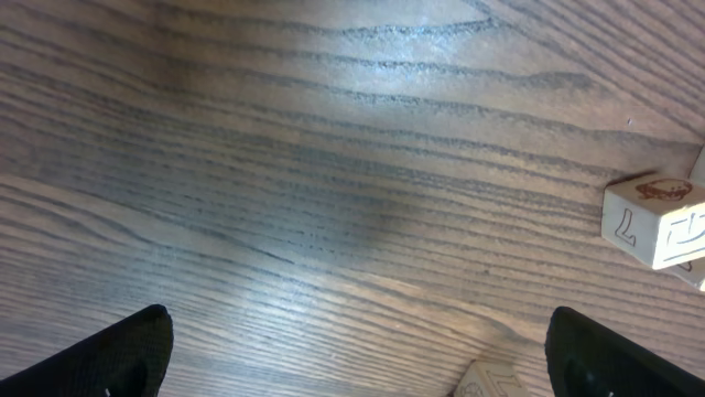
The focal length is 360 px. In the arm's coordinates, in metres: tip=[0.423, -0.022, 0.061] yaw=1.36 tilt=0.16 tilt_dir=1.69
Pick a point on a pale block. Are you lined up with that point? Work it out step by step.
Pale block: at (654, 203)
Going straight down, the gripper lands at: (328, 216)
Error right in the picture ≈ 0.139 m
Error up in the picture ≈ 0.008 m
Picture right, in the arm's axes = (cos(yaw), sin(yaw)) = (cos(1.36), sin(1.36)) = (0.209, 0.978)
Picture up, in the arm's axes = (-sin(yaw), cos(yaw)) = (-0.978, 0.209)
Move = error right × picture right + error up × picture up = 0.139 × (0.209, 0.978) + 0.008 × (-0.978, 0.209) = (0.021, 0.138) m
Target = tip + move = (0.423, -0.022) + (0.021, 0.138) = (0.444, 0.116) m
Length of the move = √(0.021² + 0.138²) = 0.140 m
Lined up (within 0.02 m)? 0.140 ≥ 0.02, so no
